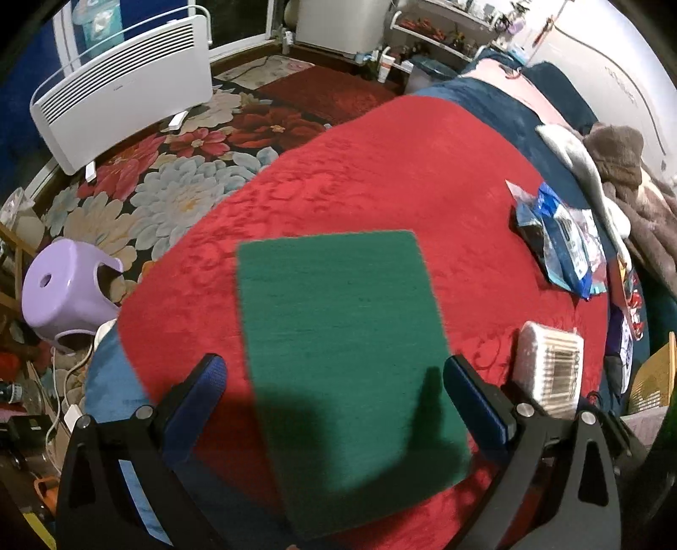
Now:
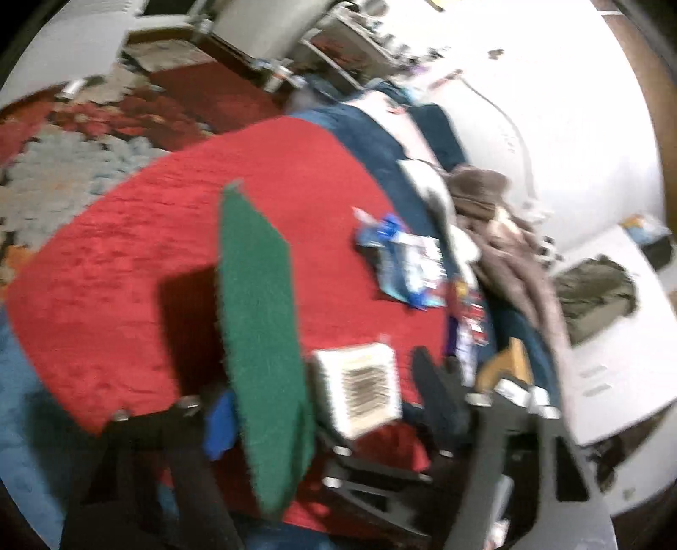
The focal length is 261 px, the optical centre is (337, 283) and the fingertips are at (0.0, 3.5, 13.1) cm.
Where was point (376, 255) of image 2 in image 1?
[539, 235]
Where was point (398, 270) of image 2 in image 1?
[562, 252]
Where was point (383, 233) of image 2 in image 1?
[543, 208]
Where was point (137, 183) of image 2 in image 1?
[251, 185]
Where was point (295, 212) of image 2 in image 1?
[438, 193]
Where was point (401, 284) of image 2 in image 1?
[566, 270]
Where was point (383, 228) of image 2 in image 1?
[542, 202]
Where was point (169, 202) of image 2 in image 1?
[287, 198]
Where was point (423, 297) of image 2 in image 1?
[586, 283]
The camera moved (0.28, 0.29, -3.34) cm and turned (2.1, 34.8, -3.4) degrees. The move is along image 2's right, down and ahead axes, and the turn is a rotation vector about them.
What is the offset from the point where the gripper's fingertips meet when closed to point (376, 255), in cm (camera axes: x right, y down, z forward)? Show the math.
Match in image 1: (539, 235)
Lens distortion: too large to triangulate
Estimated depth ≈ 28.2 cm
Right of the camera = (x − centre x) × depth ÷ focal length = (376 − 337) × 28.2 ÷ 261 = 4.2 cm
Down from the camera = (y − centre y) × depth ÷ focal length = (255 − 283) × 28.2 ÷ 261 = -3.0 cm
From the fingertips = (right, down, depth) − fingertips = (4.2, -3.0, 28.2) − (0.0, 3.5, 13.1) = (4.2, -6.5, 15.1) cm
Between the fingers? no
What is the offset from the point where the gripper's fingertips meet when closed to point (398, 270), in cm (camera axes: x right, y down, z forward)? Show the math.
Match in image 1: (562, 252)
Lens distortion: too large to triangulate
Estimated depth ≈ 30.4 cm
Right of the camera = (x − centre x) × depth ÷ focal length = (398 − 337) × 30.4 ÷ 261 = 7.1 cm
Down from the camera = (y − centre y) × depth ÷ focal length = (270 − 283) × 30.4 ÷ 261 = -1.5 cm
From the fingertips = (right, down, depth) − fingertips = (7.1, -1.5, 30.4) − (0.0, 3.5, 13.1) = (7.1, -5.0, 17.3) cm
Between the fingers? no
